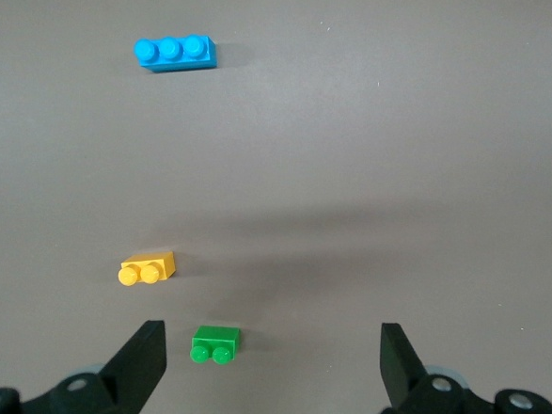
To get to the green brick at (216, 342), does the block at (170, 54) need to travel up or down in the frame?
down
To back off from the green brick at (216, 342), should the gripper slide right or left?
right
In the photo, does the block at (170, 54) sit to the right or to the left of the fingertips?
left
